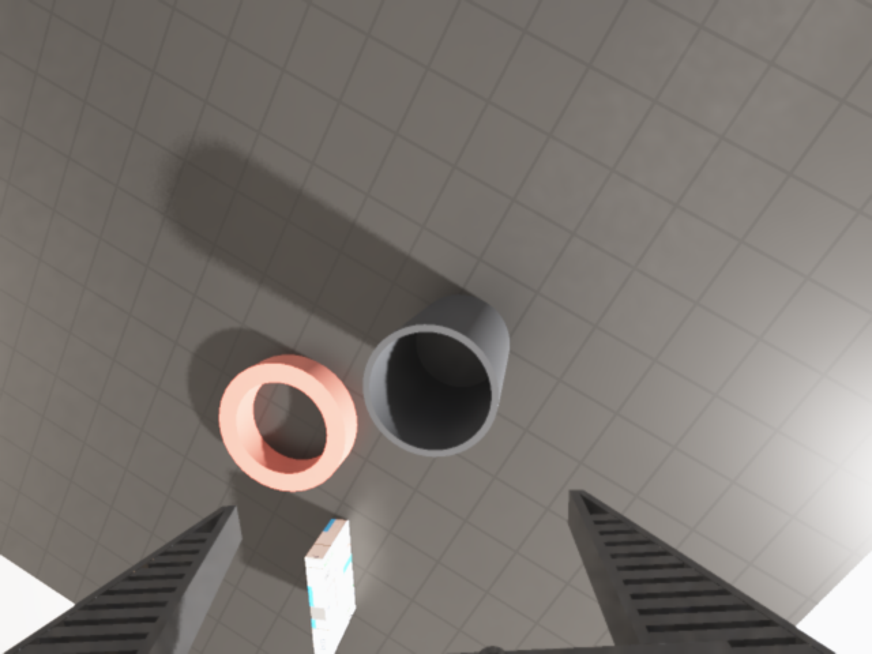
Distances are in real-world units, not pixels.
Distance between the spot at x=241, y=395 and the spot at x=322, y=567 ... 0.142 meters
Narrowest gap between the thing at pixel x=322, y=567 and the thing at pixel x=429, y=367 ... 0.146 meters
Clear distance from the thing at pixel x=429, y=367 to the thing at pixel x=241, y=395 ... 0.063 meters
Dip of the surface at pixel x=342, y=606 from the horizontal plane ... 90 degrees
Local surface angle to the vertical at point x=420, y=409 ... 1 degree
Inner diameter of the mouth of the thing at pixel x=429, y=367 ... 0.067 meters
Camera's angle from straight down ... 17 degrees
